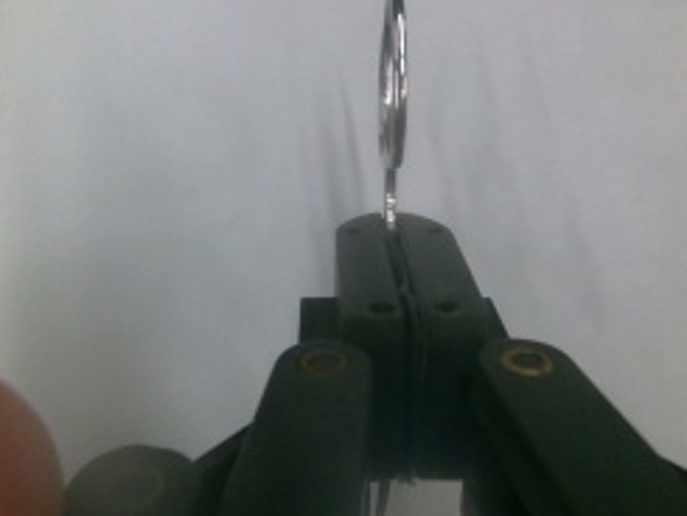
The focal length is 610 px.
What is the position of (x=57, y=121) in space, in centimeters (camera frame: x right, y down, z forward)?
(-6.9, -3.3, 14.5)

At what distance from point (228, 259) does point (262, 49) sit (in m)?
0.053

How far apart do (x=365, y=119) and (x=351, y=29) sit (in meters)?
0.024

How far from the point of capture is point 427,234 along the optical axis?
10.0 cm

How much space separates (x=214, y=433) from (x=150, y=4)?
105mm

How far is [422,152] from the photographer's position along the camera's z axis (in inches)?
5.45

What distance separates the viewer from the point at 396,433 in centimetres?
8.2

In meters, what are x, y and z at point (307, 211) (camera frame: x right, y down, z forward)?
(-0.008, -0.011, 0.137)

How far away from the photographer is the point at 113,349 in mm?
133

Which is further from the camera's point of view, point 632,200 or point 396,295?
point 632,200

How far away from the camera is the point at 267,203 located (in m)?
0.138

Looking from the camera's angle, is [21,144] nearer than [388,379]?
No

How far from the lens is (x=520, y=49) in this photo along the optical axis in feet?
0.467

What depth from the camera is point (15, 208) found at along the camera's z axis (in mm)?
141

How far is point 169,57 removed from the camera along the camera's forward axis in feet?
0.482

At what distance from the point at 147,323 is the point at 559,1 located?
123 millimetres

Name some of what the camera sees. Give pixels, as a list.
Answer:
- ring [393,74]
